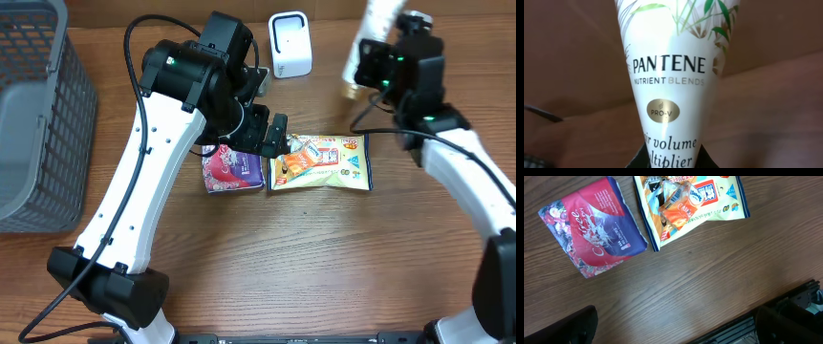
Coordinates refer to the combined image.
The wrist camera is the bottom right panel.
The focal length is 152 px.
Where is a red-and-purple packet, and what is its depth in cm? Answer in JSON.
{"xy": [594, 231], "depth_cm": 23.9}
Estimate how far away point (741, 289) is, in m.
0.423
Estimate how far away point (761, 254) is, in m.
0.410
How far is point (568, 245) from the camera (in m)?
0.238
